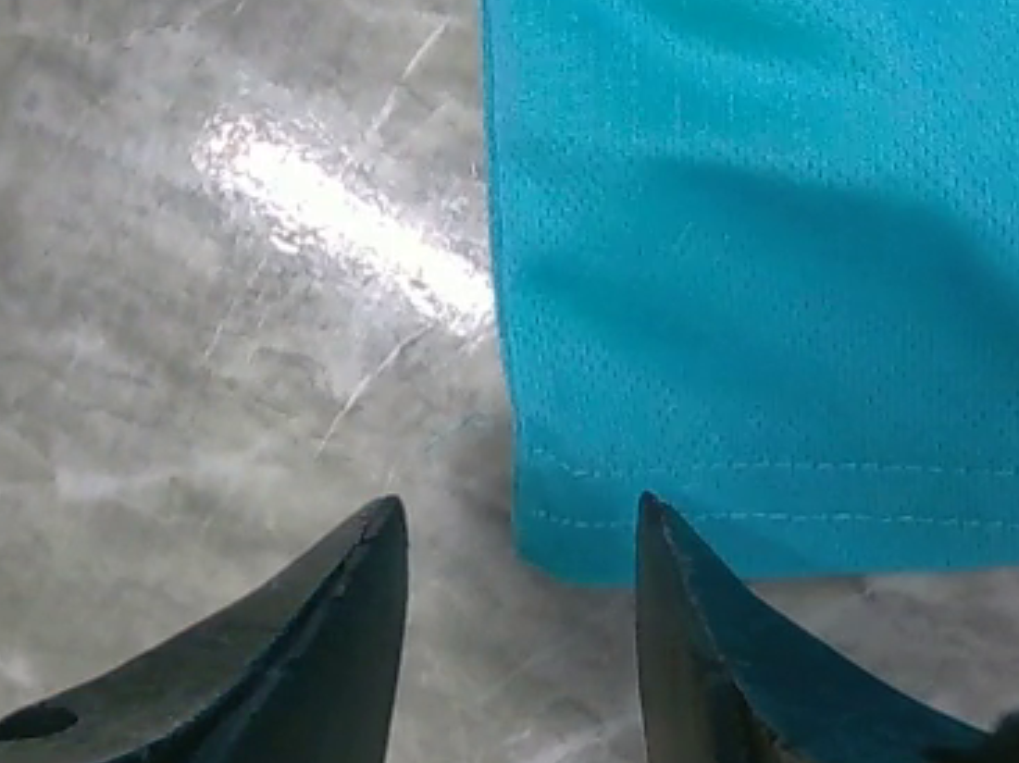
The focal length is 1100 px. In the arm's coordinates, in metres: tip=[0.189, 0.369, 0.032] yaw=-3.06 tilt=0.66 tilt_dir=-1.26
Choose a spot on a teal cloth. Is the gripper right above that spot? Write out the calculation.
Teal cloth: pixel (956, 87)
Going straight down, the gripper lands at: (542, 489)
Offset right in the image ≈ 0.055 m
Offset up in the image ≈ 0.059 m
Image right, in the arm's axes = (cos(yaw), sin(yaw)) = (cos(-3.06), sin(-3.06)) = (-0.997, -0.082)
Image up, in the arm's axes = (-sin(yaw), cos(yaw)) = (0.082, -0.997)
Move = offset right · image right + offset up · image up = 0.055 · (-0.997, -0.082) + 0.059 · (0.082, -0.997) = (-0.050, -0.063) m
New position = tip + move = (0.189, 0.369) + (-0.050, -0.063) = (0.139, 0.306) m
Distance to move = √((-0.050)² + (-0.063)²) = 0.080 m
Lined up (within 0.02 m)? 0.080 ≥ 0.02, so no
